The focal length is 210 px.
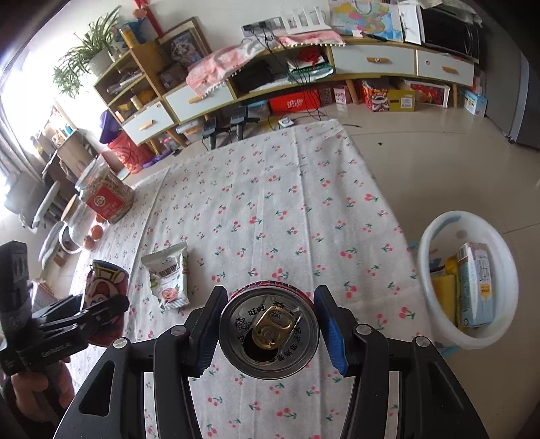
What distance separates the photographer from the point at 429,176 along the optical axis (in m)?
0.58

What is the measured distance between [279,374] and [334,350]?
0.03m

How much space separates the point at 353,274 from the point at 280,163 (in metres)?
0.21

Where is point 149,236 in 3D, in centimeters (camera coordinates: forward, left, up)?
(33.6, 22.5, 0.2)

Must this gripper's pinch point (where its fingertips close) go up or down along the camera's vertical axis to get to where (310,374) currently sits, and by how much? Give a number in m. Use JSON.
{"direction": "down", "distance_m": 0.092}

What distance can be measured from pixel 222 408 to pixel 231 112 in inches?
49.77

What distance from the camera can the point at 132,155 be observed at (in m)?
1.20

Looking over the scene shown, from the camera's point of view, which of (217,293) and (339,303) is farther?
(339,303)

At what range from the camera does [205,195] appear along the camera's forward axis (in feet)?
1.12

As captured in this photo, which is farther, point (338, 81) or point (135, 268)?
point (338, 81)

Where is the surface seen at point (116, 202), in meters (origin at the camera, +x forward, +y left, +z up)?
(0.385, 0.362, 0.083)

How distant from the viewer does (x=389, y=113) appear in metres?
0.83

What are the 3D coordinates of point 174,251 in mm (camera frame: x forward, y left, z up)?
(286, 144, -20)

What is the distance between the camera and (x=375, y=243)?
21.6 cm

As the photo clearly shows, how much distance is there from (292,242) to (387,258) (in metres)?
0.11

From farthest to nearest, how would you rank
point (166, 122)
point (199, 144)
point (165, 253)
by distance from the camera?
point (199, 144) > point (166, 122) > point (165, 253)

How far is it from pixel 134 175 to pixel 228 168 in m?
1.46

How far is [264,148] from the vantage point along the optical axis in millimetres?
358

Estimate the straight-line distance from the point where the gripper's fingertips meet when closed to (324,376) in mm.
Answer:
108

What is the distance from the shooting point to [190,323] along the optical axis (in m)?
0.08

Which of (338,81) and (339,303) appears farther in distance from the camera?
(338,81)

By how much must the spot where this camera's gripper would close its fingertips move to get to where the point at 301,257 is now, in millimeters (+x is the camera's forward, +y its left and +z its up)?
(102, -33, 14)

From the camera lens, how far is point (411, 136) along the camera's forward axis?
707 millimetres

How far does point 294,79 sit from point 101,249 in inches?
41.29

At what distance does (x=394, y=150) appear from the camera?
69.2 centimetres

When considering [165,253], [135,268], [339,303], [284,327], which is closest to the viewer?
[284,327]

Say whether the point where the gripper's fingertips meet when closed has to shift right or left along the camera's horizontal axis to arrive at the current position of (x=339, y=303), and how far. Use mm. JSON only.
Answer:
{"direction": "right", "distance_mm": 67}
